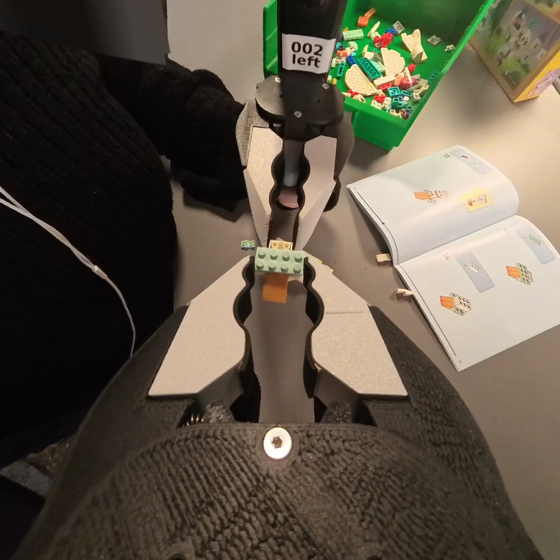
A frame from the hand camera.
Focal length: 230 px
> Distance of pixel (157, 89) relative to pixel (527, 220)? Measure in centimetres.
Approx. 46.4 centimetres.
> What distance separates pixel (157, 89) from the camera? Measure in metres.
Approx. 0.273 metres.
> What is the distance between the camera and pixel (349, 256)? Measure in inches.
Approx. 11.1 inches.
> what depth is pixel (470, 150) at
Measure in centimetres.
Approx. 32.3 centimetres.
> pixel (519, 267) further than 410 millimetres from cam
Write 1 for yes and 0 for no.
0
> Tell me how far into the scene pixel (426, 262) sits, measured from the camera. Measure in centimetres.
Approx. 27.3 centimetres.
